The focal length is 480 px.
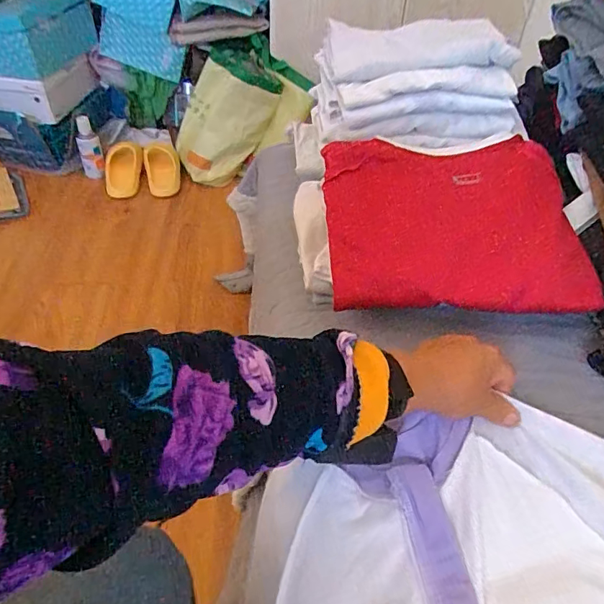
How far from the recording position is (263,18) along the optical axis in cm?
135.6

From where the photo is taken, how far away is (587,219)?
536mm

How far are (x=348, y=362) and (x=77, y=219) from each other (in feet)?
4.365

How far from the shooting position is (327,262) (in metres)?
0.542

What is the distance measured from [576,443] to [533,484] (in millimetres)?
59

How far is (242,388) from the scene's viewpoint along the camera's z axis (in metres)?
0.257

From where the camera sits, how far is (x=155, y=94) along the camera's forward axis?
5.557 ft

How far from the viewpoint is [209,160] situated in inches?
58.34

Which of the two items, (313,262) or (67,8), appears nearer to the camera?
(313,262)

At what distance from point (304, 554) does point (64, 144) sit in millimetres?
1485

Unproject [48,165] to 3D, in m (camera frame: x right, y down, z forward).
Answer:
(-0.817, -0.441, 1.549)

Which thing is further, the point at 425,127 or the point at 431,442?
the point at 425,127

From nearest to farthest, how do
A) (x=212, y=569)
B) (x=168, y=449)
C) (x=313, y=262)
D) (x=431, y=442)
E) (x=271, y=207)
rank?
(x=168, y=449)
(x=431, y=442)
(x=313, y=262)
(x=212, y=569)
(x=271, y=207)

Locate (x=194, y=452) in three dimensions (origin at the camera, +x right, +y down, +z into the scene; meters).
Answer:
(-0.051, 0.071, 0.229)

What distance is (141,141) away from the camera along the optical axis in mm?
1572

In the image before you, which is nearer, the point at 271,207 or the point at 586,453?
the point at 586,453

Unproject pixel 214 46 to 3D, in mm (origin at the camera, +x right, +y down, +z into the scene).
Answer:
(-273, -794, 1487)

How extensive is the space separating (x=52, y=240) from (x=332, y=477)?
1.287 metres

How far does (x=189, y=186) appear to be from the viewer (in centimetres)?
146.5

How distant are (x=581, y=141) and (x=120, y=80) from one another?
1535 millimetres

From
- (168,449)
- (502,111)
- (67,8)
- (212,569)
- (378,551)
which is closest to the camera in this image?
(168,449)

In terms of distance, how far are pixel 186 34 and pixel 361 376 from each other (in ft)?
5.026

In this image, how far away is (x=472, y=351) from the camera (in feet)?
1.353
